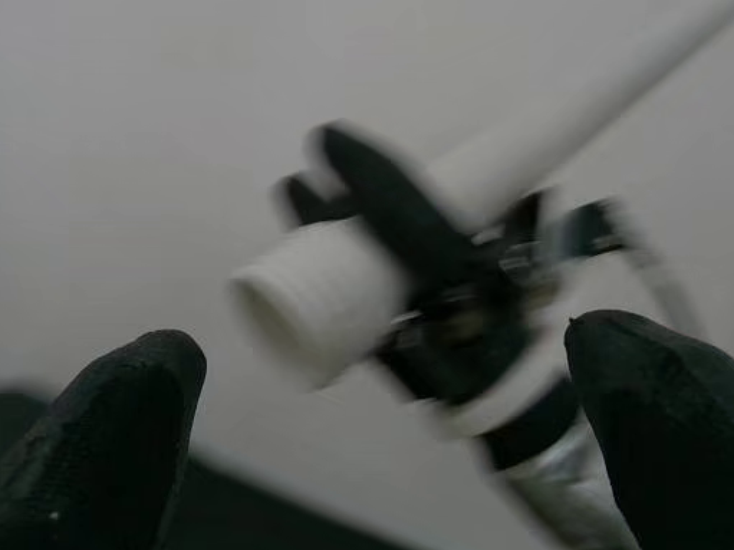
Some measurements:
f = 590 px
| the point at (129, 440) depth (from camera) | 7.3 centimetres |
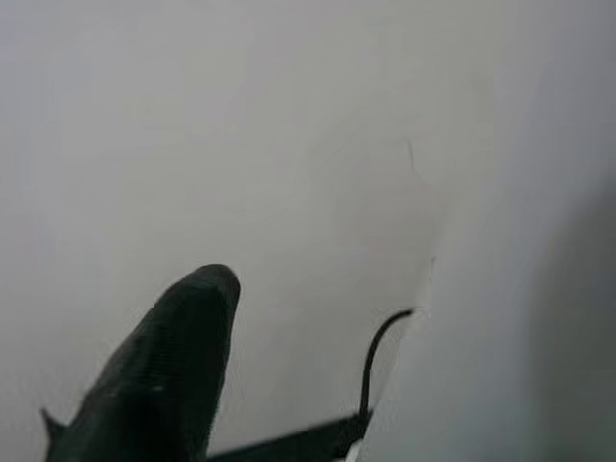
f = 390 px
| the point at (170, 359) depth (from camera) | 6.8 centimetres |
